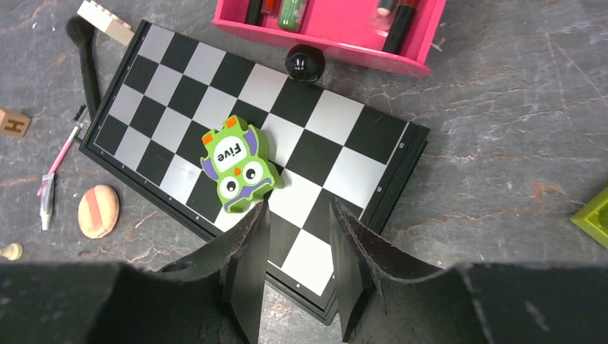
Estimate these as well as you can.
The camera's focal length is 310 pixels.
the green owl toy at (237, 166) left-right relation to gripper:
Left.
approach-axis distance from the gripper tips to the chequered board at (186, 84):
17.2 centimeters.
the chequered board at (186, 84) lateral offset from the fingertips:
11.0 centimeters to the left.
sideways move to the black brush at (79, 29):
28.9 centimeters to the left.
the black brush at (79, 29) depth:
40.0 centimeters.
the green owl toy at (237, 166) depth value:
24.2 centimeters.
